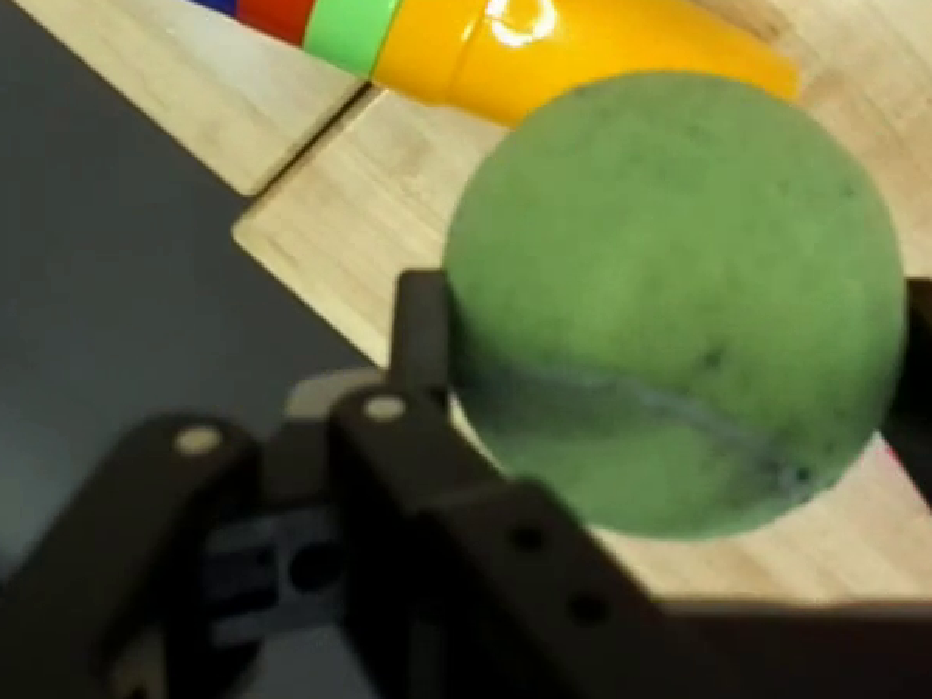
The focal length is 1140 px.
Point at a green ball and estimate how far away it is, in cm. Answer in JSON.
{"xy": [676, 285], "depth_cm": 14.2}
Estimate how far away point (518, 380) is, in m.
0.147
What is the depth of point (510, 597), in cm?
8.5
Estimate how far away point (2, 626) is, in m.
0.087
